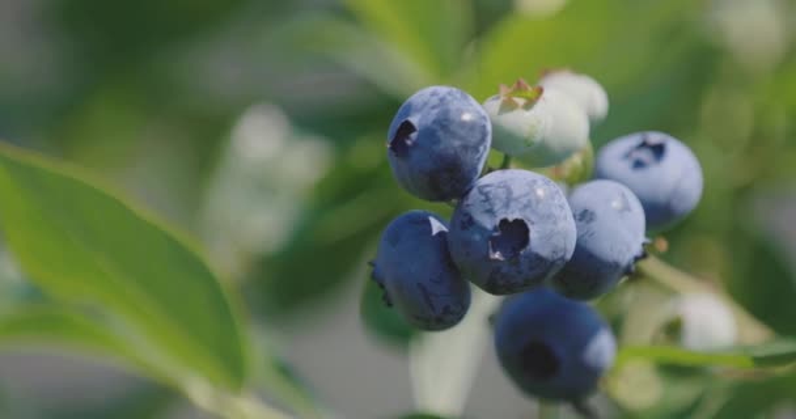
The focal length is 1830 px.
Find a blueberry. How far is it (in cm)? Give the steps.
Position in the image: (512, 232)
Opposite edges: (462, 271), (560, 191)
Size in pixels = √((560 - 462)² + (271 - 191)²) = 127 px
True size ≈ 1.5 cm
Depth = focal length × true size / size in pixels = 1830 × 1.5 / 127 = 21.6 cm
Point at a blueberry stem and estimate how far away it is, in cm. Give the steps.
Position in the image: (702, 287)
Opposite edges: (640, 261), (771, 335)
Size in pixels = √((771 - 640)² + (335 - 261)²) = 150 px
True size ≈ 2.3 cm
Depth = focal length × true size / size in pixels = 1830 × 2.3 / 150 = 28.1 cm
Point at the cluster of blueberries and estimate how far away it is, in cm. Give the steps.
Position in the image: (526, 223)
Opposite edges: (492, 97), (576, 403)
Size in pixels = √((576 - 492)² + (403 - 97)²) = 317 px
True size ≈ 3.9 cm
Depth = focal length × true size / size in pixels = 1830 × 3.9 / 317 = 22.5 cm
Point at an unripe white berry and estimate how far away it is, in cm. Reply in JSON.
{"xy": [579, 92], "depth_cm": 24.1}
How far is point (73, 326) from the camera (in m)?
0.29
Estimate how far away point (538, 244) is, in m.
0.22
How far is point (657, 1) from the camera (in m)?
0.30
